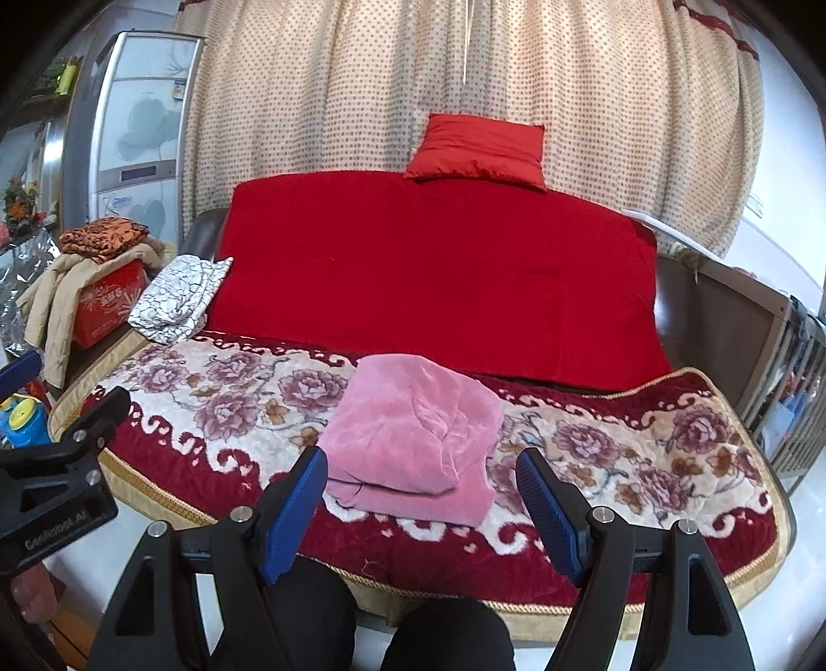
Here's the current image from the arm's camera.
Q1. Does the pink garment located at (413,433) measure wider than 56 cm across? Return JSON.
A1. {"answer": false}

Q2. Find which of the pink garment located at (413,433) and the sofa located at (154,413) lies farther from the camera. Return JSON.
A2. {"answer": "sofa"}

